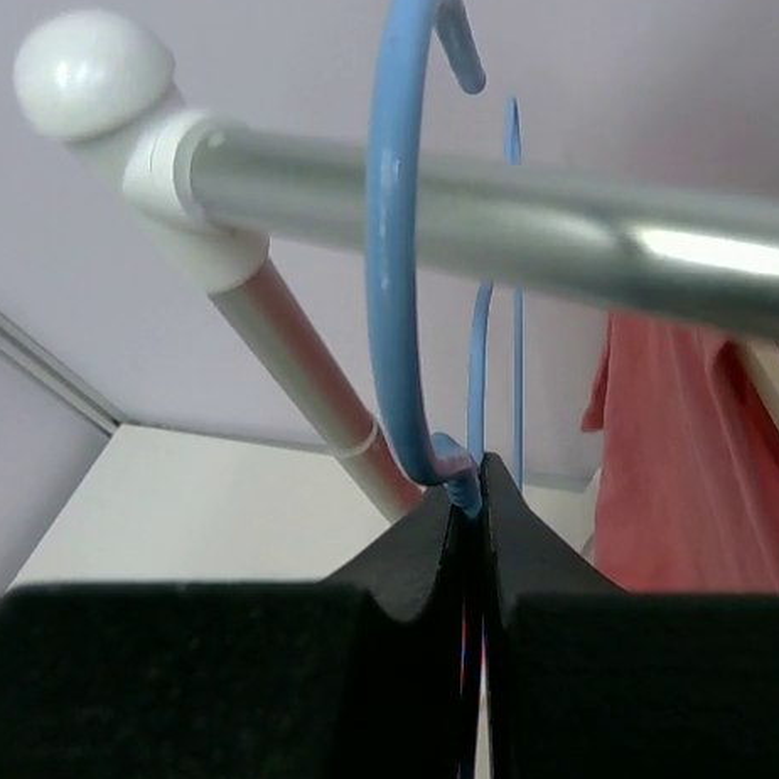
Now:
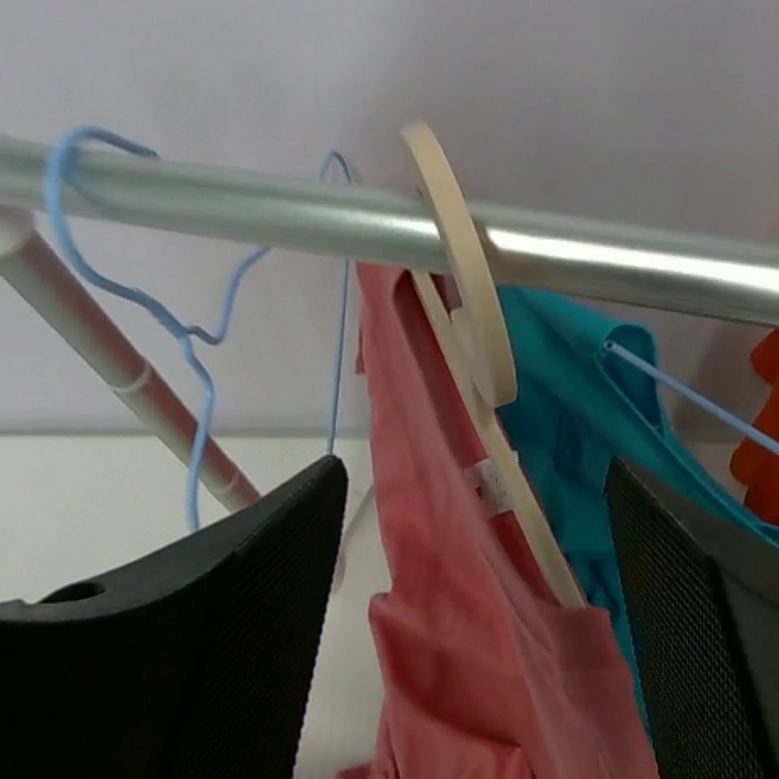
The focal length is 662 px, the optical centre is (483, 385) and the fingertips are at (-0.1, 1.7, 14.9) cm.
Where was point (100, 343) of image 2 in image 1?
[324, 397]
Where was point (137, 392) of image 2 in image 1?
[358, 455]
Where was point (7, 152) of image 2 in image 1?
[243, 149]
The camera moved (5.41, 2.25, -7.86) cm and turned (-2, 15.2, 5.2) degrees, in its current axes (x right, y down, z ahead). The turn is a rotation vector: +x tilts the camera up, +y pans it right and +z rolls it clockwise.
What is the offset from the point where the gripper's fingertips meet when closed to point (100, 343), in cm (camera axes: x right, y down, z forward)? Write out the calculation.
Match in image 1: (324, 397)
Lens distortion: small
With the camera's turn undone = (324, 397) rotated by (2, -15.2, -5.2) degrees = (122, 398)
Parallax in y = 398 − 343 = 55 px
Pixels from centre = 398 − 385 = 13 px
Depth = (focal length × move down − pixels from centre × move ahead) ÷ parallax = (662 × 2.25 − 13 × (-7.86)) ÷ 55 = (1489.5 − (-102.18)) ÷ 55 = 1591.68 ÷ 55 = 28.9 cm
Right of the camera ≈ -16.9 cm
Down from the camera ≈ -1.9 cm
From the fingertips = (right, down, depth) − fingertips = (-16.9, -1.9, 28.9) − (-0.1, 1.7, 14.9) = (-16.8, -3.6, 14.0) cm
Is that point where the fingertips would close? no
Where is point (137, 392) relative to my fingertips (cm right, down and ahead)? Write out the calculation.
Match in image 1: (358, 455)
Lens distortion: small
With the camera's turn undone = (358, 455) rotated by (2, -15.2, -5.2) degrees = (169, 457)
Parallax in y = 457 − 392 = 65 px
Pixels from centre = 457 − 385 = 72 px
Depth = (focal length × move down − pixels from centre × move ahead) ÷ parallax = (662 × 2.25 − 72 × (-7.86)) ÷ 65 = (1489.5 − (-565.92)) ÷ 65 = 2055.42 ÷ 65 = 31.6 cm
Right of the camera = (x − centre x) × depth ÷ focal length = (137 − 483) × 31.6 ÷ 662 = -16.5 cm
Down from the camera = (y − centre y) × depth ÷ focal length = (392 − 385) × 31.6 ÷ 662 = 0.3 cm
From the fingertips = (right, down, depth) − fingertips = (-16.5, 0.3, 31.6) − (-0.1, 1.7, 14.9) = (-16.4, -1.4, 16.7) cm
Is that point where the fingertips would close? no
